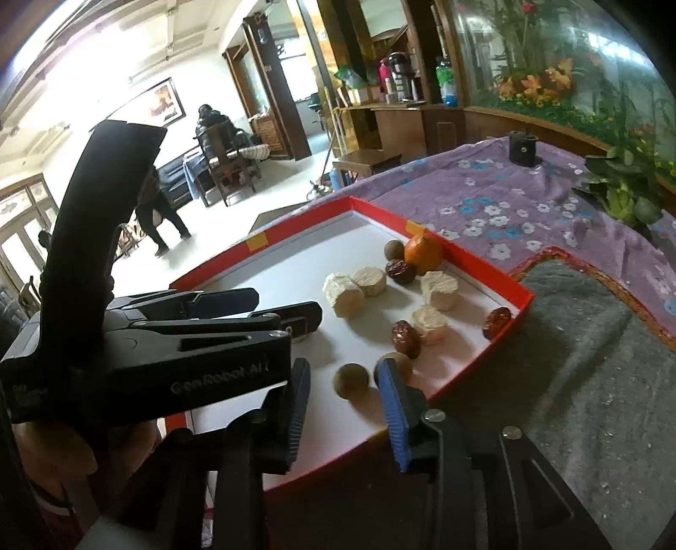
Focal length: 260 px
Input: Give the pixel coordinates of a longan.
Output: (351, 381)
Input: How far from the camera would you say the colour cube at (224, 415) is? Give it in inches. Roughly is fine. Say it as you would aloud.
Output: Not visible
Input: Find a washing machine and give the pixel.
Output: Not found
